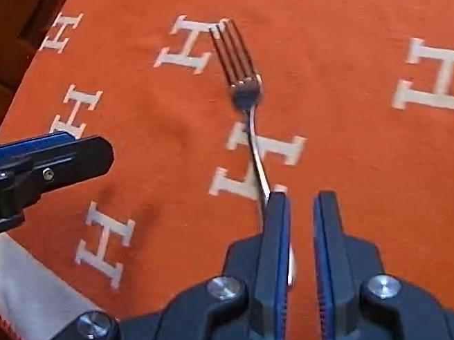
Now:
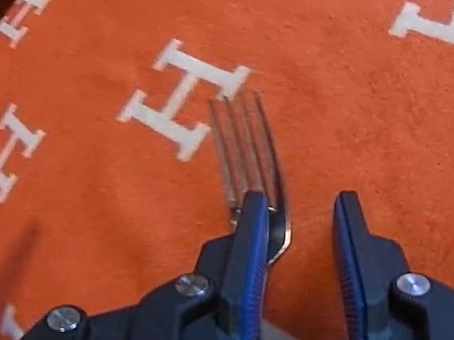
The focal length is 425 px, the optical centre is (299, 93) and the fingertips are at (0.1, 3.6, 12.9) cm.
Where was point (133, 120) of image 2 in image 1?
[164, 63]
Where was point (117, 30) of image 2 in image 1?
[139, 21]
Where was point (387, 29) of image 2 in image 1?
out of view
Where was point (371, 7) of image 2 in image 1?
out of view
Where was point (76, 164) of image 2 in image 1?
[129, 100]
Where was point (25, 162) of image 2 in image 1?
[91, 112]
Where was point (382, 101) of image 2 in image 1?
[299, 14]
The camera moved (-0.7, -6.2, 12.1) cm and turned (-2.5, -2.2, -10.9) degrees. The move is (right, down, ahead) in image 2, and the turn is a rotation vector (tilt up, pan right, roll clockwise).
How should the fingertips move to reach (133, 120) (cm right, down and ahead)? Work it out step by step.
Match in image 1: (164, 63)
Lens distortion: noticeable, but triangulation still works here
Corrected for the turn = (164, 63) rotated by (2.5, 2.2, 10.9) degrees = (191, 21)
Shift in y = 21 - 120 = -99 px
Pixels from centre = 21 - 93 = -72 px
Depth = (focal length × move down - pixels from centre × move ahead) / shift = (425 × (-6.2) - (-72) × 12.1) / (-99) = (-2635 - (-871.2)) / (-99) = -1763.8 / (-99) = 17.8 cm
Right of the camera ≈ -7.4 cm
Down from the camera ≈ 1.2 cm
From the fingertips = (right, down, depth) - fingertips = (-7.4, 1.2, 17.8) - (0.1, 3.6, 12.9) = (-7.5, -2.4, 4.9) cm
Would the fingertips close on that exact spot? no
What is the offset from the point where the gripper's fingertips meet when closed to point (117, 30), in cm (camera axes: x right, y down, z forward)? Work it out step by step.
Match in image 1: (139, 21)
Lens distortion: noticeable, but triangulation still works here
Corrected for the turn = (139, 21) rotated by (2.5, 2.2, 10.9) degrees = (174, -25)
Shift in x = 174 - 117 = 57 px
Pixels from centre = 174 - 299 = -125 px
Depth = (focal length × move right - pixels from centre × move ahead) / shift = (425 × (-0.7) - (-125) × 12.1) / 57 = (-297.5 - (-1512.5)) / 57 = 1215 / 57 = 21.3 cm
Right of the camera ≈ -9.8 cm
Down from the camera ≈ -3.4 cm
From the fingertips = (right, down, depth) - fingertips = (-9.8, -3.4, 21.3) - (0.1, 3.6, 12.9) = (-9.9, -7.0, 8.4) cm
Would the fingertips close on that exact spot? no
